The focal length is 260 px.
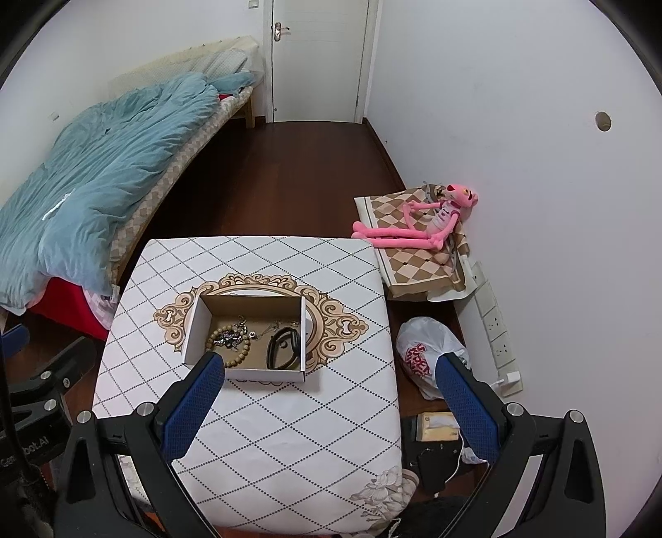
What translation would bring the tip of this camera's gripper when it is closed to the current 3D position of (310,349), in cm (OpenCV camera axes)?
(-3.3, 7.6, 28.7)

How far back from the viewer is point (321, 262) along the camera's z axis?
0.525 metres

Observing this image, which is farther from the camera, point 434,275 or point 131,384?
point 434,275

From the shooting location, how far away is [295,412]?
1.152ft

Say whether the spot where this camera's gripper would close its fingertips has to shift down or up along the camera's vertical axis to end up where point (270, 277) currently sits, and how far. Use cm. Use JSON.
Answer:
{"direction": "up", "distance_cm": 4.4}

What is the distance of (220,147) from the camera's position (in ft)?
5.814

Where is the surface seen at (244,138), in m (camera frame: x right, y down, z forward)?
(-0.730, -1.227, 1.863)

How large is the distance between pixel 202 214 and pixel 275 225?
0.450 meters

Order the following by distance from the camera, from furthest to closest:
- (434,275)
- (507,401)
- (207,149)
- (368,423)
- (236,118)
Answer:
(236,118) → (207,149) → (434,275) → (507,401) → (368,423)

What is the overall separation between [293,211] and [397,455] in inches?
47.99

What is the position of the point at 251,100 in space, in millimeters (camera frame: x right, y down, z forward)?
(-694, -1621, 1791)

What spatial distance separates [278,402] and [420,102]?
1.388m

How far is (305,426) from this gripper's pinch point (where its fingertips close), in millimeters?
281

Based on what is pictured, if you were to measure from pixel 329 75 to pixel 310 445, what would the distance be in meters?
2.523

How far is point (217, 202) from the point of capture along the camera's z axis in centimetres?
132.7

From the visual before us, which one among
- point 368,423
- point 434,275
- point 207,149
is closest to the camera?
point 368,423

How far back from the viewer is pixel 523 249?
0.530m

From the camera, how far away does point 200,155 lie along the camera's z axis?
167.6 centimetres

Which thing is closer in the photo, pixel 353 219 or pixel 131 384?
pixel 131 384

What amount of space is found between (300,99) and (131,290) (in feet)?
7.458

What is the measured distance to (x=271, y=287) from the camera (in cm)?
48.2

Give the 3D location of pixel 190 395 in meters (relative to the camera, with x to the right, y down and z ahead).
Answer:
(-0.052, 0.042, 0.078)

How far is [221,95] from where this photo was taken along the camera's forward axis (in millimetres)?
1279

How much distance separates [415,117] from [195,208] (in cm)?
132.4

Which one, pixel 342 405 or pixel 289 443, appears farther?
pixel 342 405

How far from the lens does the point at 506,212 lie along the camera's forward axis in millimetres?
587

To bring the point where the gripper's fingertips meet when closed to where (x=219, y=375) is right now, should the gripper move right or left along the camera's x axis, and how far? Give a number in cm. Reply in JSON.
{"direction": "left", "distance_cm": 5.1}
